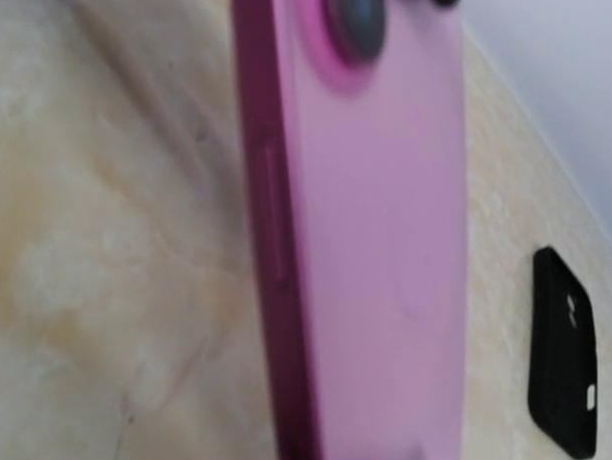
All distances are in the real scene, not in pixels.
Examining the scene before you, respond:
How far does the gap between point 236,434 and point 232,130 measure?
0.415 ft

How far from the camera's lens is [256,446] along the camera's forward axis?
164mm

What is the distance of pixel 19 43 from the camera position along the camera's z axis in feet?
0.55

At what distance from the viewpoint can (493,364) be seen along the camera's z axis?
0.28m

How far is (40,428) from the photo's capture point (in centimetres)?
12.4

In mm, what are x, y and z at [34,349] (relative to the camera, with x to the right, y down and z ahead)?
(-77, 34, 132)

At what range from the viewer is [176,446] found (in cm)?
14.7

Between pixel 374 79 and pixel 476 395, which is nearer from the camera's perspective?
pixel 374 79

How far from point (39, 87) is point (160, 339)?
0.10m

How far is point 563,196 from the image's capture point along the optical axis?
0.49 m

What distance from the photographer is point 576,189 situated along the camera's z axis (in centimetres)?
57.2

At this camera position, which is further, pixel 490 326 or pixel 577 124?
pixel 577 124

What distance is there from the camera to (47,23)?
0.588 ft

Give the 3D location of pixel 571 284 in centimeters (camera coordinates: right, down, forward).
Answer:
(21.4, 4.3, 38.4)

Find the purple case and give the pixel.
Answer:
(378, 244)

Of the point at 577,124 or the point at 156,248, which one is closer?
the point at 156,248

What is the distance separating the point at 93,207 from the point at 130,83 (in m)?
0.06

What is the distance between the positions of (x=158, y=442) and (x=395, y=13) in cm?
13.3
